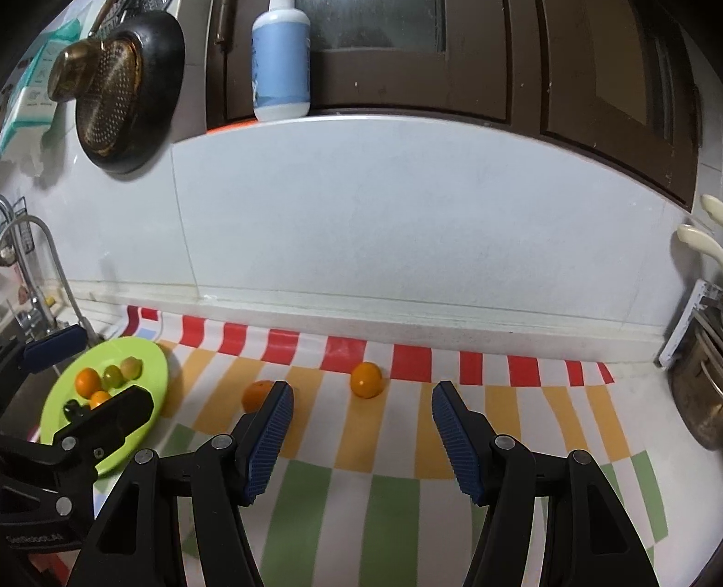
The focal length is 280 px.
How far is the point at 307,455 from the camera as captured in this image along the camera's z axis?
0.679 ft

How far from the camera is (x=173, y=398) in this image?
0.243 metres

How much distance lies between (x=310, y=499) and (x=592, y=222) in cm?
37.2

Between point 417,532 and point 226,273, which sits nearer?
point 417,532

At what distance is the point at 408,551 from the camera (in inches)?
5.30

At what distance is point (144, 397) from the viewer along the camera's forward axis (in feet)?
0.290

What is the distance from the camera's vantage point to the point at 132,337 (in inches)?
11.49

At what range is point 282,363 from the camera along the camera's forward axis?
0.302 meters

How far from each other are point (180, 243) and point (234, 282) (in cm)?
9.1

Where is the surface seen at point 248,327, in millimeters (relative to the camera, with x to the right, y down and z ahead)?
(-137, 40, 325)

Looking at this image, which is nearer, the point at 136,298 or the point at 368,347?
the point at 368,347

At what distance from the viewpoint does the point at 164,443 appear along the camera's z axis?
195mm

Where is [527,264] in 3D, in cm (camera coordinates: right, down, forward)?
(17.4, -3.3, 26.0)

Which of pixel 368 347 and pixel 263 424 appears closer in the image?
pixel 263 424

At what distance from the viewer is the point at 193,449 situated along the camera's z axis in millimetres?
196

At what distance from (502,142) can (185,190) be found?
0.333 meters

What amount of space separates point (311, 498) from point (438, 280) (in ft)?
0.773

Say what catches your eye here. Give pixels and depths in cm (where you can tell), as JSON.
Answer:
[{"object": "green plate", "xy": [151, 362], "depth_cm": 26.5}, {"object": "metal pot", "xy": [702, 390]}, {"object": "larger orange", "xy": [256, 393], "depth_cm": 22.7}, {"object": "smaller orange", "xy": [367, 380], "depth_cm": 25.5}, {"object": "tap", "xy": [56, 255]}]
